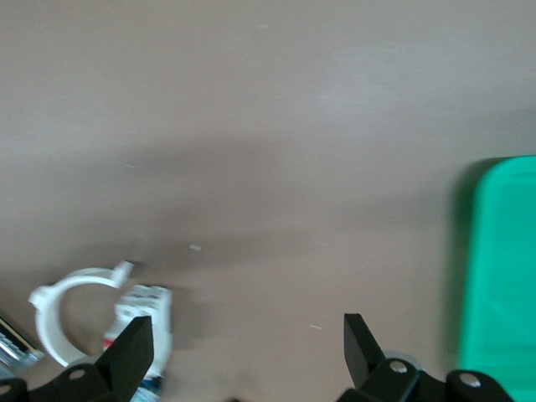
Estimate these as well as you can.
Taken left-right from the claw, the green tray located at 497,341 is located 0.267 m right.
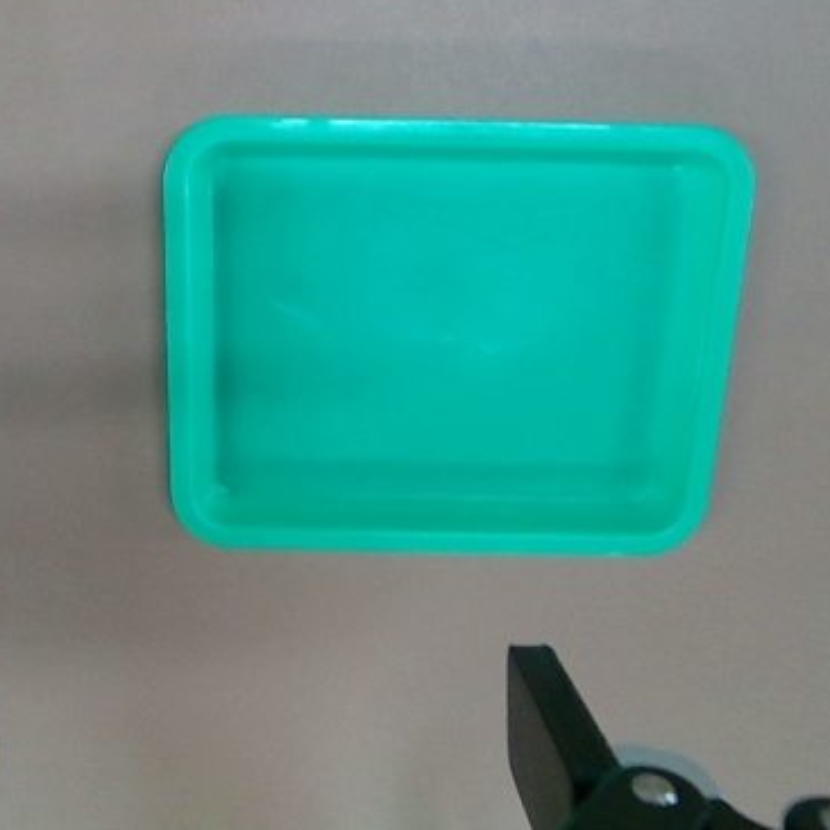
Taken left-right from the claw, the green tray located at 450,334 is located 0.102 m right.
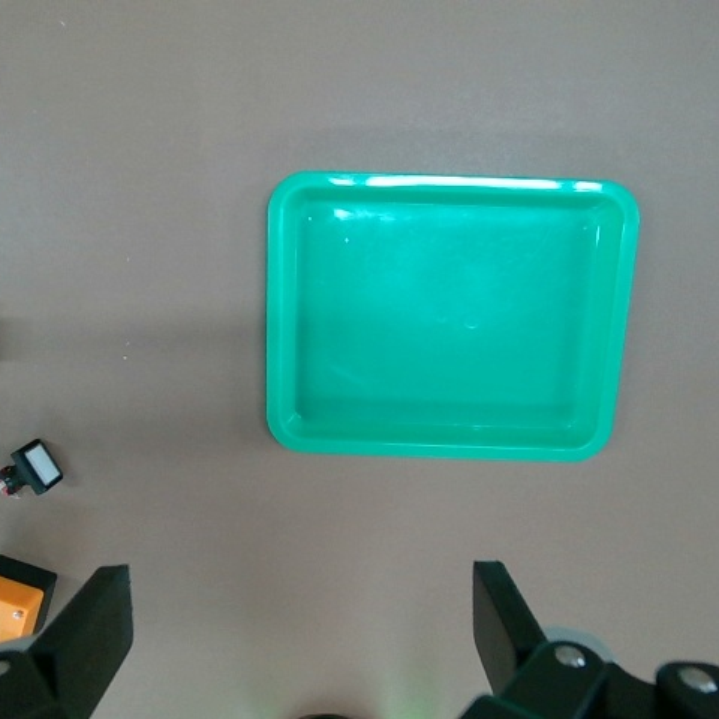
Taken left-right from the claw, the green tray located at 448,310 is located 0.119 m right.
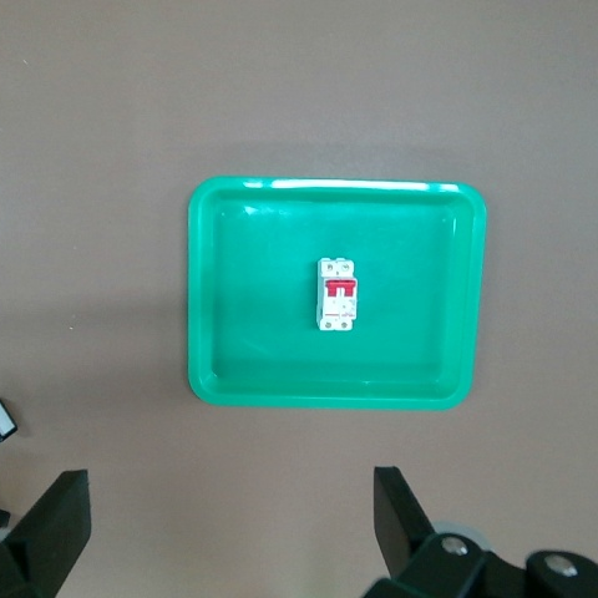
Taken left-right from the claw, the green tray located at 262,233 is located 0.013 m right.
